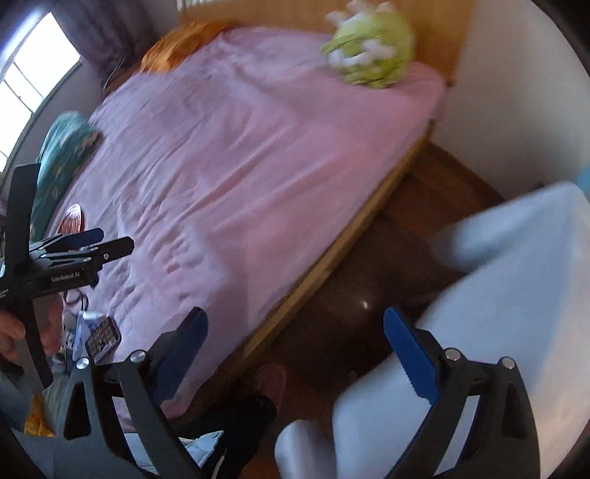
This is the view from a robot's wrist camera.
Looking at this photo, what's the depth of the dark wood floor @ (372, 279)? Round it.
about 81 centimetres
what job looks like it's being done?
someone seems to be using hand-held grippers by a bed, maybe to tidy it, but the exact task isn't clear.
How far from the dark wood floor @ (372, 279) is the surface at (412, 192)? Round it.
about 44 centimetres
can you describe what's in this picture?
a wide-angle view of a bedroom with a pink sheet on a wooden bed, a pale draped shape on the right, and black gripper parts in the foreground, one of them held by a person on the left.
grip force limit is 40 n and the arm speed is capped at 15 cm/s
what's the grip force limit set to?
the grip force limit is 40 n.
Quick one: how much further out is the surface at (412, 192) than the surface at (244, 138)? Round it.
about 57 centimetres
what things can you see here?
bed, pillows, green plush-like item, grippers, phone-like device, draped white fabric, wood floor
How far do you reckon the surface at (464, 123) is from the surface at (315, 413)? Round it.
about 133 centimetres
